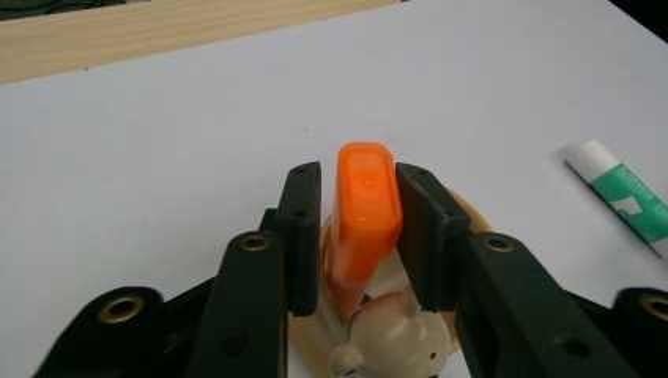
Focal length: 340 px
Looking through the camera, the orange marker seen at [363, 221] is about 8.1 cm away.
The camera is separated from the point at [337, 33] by 31.3 cm.
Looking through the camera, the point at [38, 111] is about 22.0 cm away.
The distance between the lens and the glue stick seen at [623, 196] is 24.8 cm.
